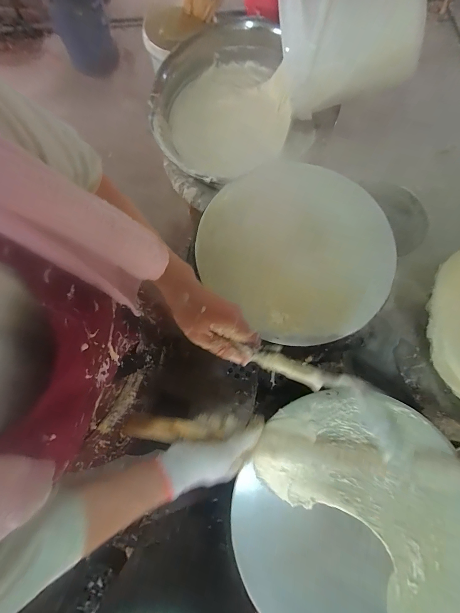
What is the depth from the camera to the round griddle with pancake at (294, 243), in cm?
63.2
